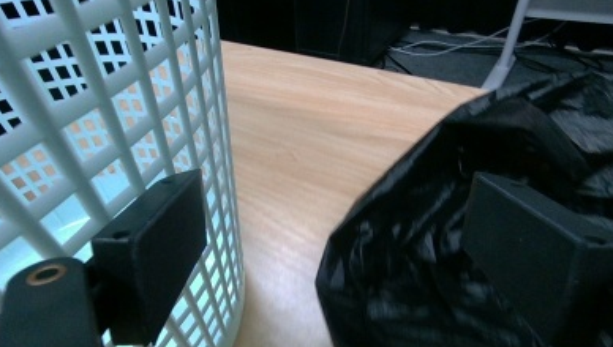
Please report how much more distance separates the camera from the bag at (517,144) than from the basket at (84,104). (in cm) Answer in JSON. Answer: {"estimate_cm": 12.1}
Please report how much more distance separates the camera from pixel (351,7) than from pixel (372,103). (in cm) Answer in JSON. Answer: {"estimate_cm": 92.9}
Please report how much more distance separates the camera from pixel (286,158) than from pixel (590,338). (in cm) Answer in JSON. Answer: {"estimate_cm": 24.0}
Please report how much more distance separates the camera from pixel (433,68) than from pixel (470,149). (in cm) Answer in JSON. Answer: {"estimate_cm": 143.0}
